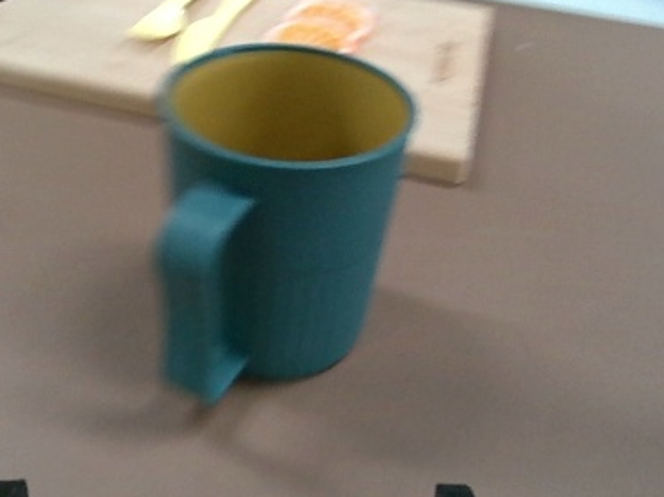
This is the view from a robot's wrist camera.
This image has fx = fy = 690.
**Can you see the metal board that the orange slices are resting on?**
The board under the orange slices looks like wood, not metal.

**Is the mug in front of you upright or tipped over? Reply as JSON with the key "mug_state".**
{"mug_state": "upright"}

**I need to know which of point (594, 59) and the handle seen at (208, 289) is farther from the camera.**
point (594, 59)

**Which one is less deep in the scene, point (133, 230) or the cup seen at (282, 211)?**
cup seen at (282, 211)

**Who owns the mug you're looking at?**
Can't tell from the photo.

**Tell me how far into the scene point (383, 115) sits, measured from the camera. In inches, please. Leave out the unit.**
9

